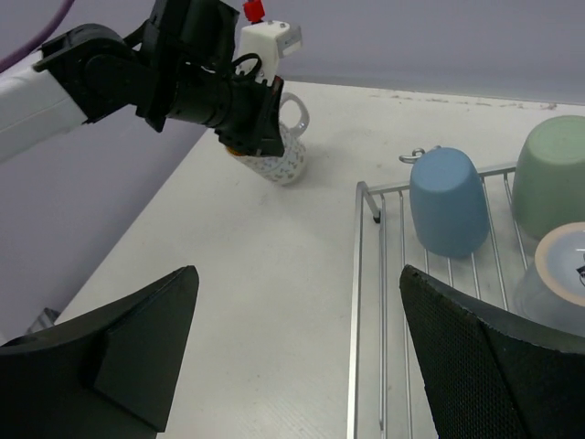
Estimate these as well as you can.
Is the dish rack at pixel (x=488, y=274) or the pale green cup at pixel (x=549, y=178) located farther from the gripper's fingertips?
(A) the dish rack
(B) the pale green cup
A
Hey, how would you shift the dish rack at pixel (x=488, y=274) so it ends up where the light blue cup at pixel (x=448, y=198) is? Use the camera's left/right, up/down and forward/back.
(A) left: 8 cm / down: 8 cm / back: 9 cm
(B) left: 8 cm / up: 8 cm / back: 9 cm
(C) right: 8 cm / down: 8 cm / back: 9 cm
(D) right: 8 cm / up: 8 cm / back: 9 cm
B
